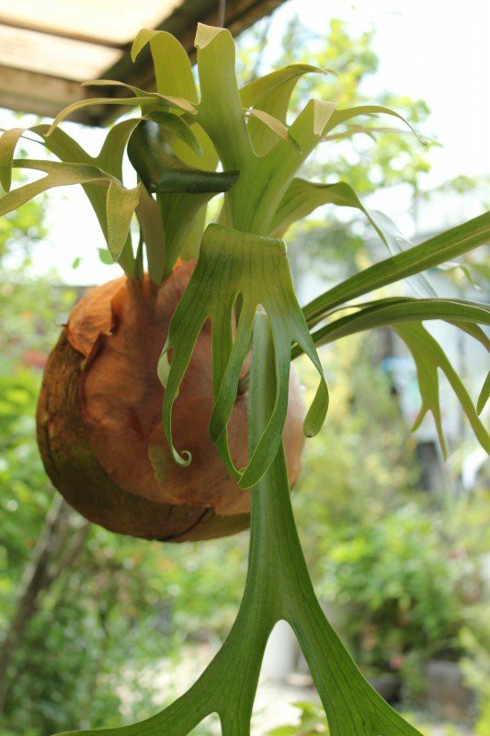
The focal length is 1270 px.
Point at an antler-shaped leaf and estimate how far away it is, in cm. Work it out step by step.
Pixel: (216, 303)
Edges: (234, 231), (245, 487)
Apparent size = √((245 − 234)² + (487 − 231)²) = 256 px
Physical size ≈ 19.0 cm
Distance = focal length × physical size / apparent size = 1270 × 19.0 / 256 = 94.3 cm
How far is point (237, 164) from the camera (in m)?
1.038
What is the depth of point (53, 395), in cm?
111.1
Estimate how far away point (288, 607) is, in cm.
99.9
